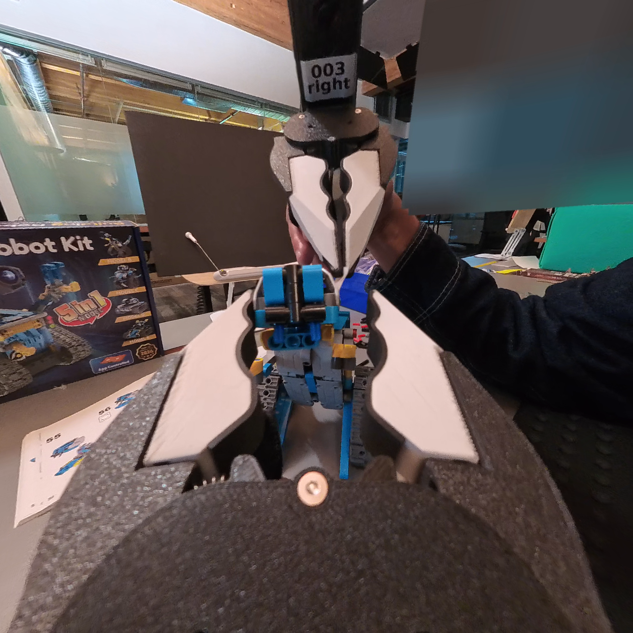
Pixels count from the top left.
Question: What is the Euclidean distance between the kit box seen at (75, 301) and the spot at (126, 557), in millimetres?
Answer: 444 mm

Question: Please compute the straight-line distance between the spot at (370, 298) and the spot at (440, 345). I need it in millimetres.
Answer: 249 mm

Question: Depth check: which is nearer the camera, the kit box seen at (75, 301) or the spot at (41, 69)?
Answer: the kit box seen at (75, 301)

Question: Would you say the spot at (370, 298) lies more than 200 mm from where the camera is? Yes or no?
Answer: no

